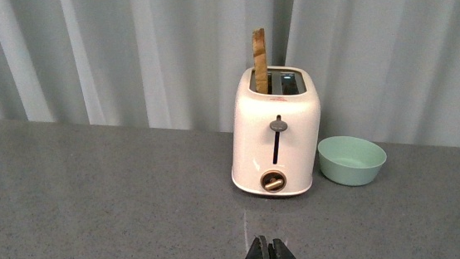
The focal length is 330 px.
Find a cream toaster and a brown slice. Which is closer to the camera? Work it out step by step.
Cream toaster: pixel (275, 123), depth ≈ 44.9 cm
Brown slice: pixel (258, 34), depth ≈ 50.2 cm
Compare the depths: 44.9 < 50.2
Answer: cream toaster
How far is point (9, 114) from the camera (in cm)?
82.8
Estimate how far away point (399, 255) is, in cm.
44.1
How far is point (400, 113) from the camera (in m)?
0.714
